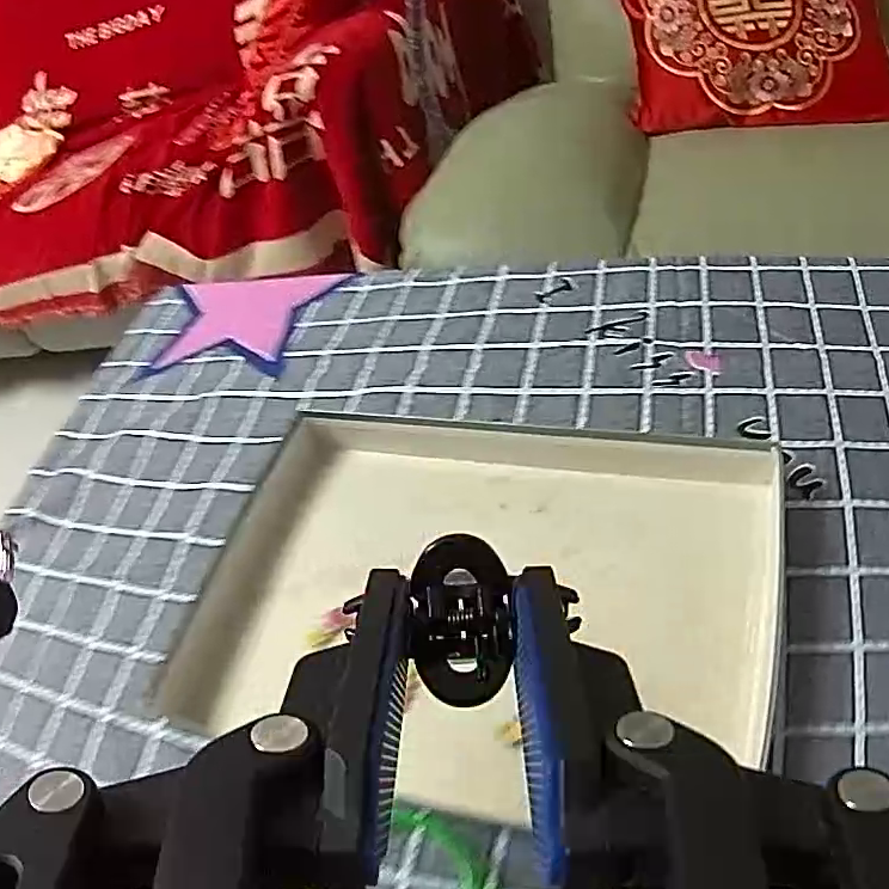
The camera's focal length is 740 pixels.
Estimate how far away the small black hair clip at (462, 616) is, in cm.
12.4
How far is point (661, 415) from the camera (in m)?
0.433
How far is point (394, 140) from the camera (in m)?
0.923
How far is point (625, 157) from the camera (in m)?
0.861
